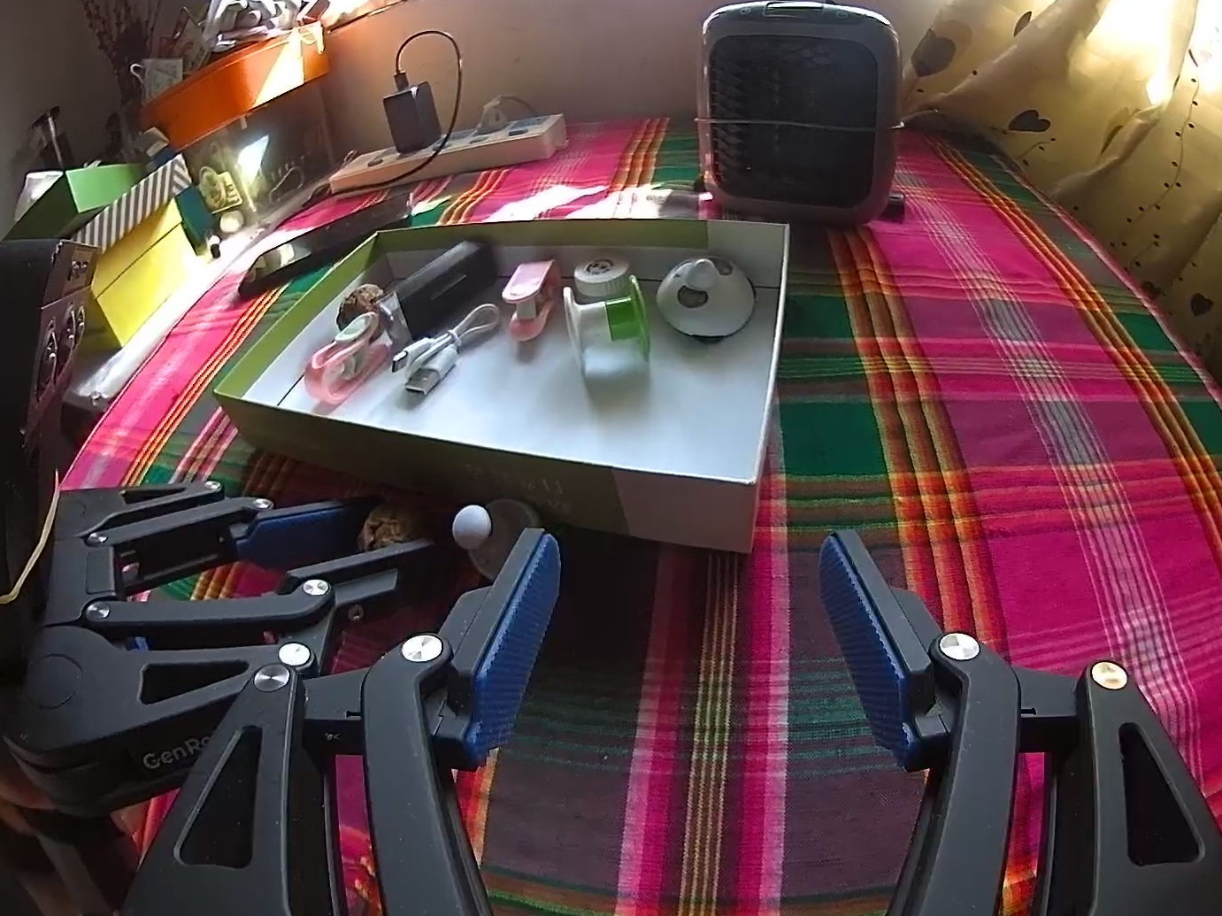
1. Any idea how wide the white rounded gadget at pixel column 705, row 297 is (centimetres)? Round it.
4 centimetres
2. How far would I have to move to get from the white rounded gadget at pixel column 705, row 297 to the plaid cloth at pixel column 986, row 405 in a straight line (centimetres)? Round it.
12 centimetres
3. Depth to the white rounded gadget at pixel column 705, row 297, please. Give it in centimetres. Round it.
22 centimetres
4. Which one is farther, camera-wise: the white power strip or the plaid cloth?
the white power strip
